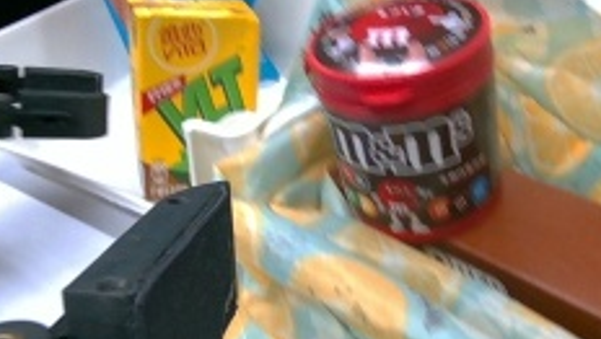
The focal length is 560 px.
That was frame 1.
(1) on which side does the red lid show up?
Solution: Right.
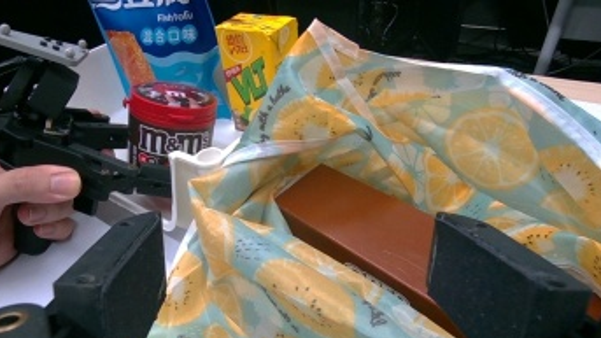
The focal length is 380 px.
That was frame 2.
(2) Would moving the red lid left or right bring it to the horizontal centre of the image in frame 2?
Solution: Right.
